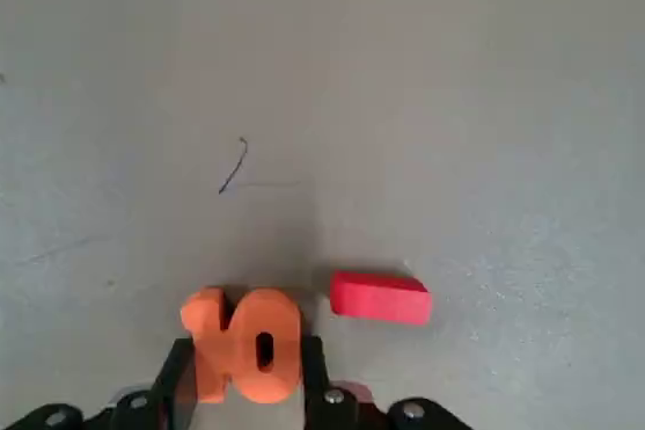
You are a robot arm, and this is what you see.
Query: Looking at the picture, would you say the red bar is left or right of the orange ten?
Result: Right.
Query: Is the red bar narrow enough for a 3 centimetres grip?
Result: Yes.
